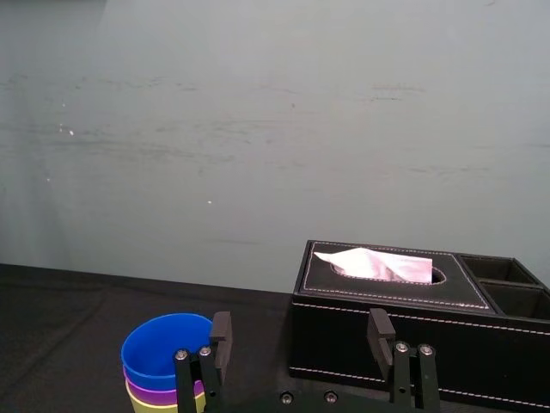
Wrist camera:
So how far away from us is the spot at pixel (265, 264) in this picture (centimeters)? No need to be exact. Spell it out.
Seventy-six centimetres
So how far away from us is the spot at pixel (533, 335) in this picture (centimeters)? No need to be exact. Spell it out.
Twenty-seven centimetres
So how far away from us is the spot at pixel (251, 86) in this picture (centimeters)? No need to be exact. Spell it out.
Sixty-four centimetres
